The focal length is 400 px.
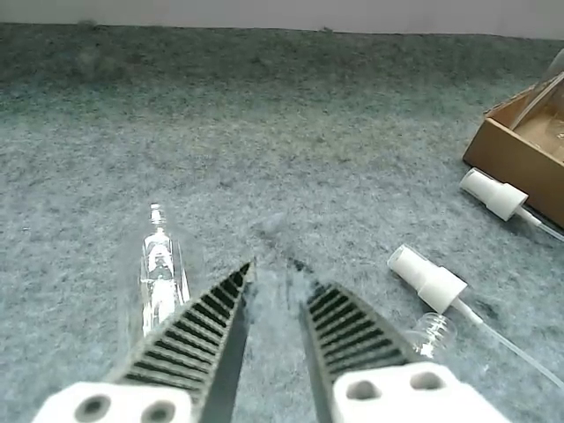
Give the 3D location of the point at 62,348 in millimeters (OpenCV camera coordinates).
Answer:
(-103, 65, 187)

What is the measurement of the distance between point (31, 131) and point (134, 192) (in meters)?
0.094

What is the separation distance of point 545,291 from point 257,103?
0.251m

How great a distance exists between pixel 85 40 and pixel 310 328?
0.372 m

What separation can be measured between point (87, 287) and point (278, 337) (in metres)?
0.103

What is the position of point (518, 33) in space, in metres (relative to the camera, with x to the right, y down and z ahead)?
(0.307, -0.229, 0.516)

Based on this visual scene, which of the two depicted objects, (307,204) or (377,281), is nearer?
(377,281)

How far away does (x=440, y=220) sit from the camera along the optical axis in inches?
10.95

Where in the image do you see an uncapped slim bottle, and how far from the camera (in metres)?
[159, 268], 0.222 metres

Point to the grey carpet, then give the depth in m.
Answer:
[264,131], 0.317 m

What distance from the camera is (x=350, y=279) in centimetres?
23.5

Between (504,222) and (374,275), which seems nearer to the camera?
(374,275)

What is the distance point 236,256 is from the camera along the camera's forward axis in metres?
0.234

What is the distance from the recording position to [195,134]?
0.302 metres

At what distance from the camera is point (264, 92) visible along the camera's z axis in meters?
0.352

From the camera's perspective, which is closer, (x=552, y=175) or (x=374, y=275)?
(x=374, y=275)

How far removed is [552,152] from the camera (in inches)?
13.82

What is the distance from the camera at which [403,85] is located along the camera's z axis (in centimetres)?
39.6

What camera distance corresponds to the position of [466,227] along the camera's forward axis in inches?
10.92
